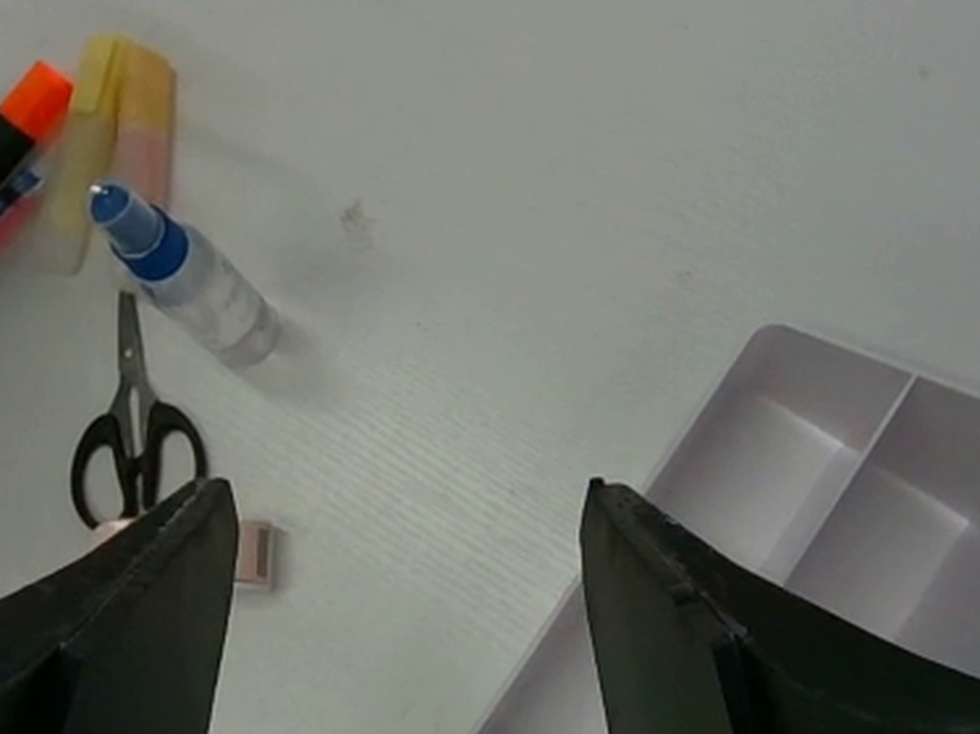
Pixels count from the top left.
One person says the bottle at <187, 279> is left of the orange cap at <35, 103> in the camera view; another says right. Which word did the correct person use: right or left? Right
If a crop box centered on the bottle at <187, 279> were slid until it was centered on the orange cap at <35, 103>, would it slide left or right? Left
Which side of the frame should the arm head for if it wants to touch the white organiser tray at <931, 515>: right or left? Right
A curtain is lowered over the photo from its top edge. Which of the orange cap at <35, 103> or the scissors at <134, 436> gets covered first? The orange cap
Where should a highlight box go to cover the white organiser tray at <931, 515>, right or left? Right
